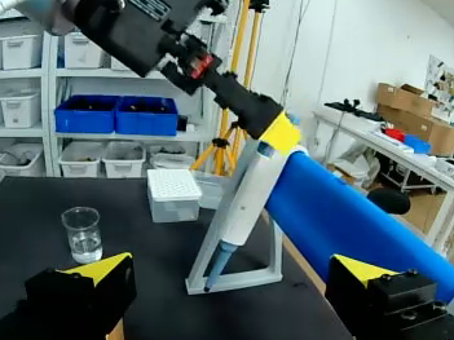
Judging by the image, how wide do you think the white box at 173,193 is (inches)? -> About 4.2 in, judging by the image.
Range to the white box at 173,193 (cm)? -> Maybe 55.9 cm.
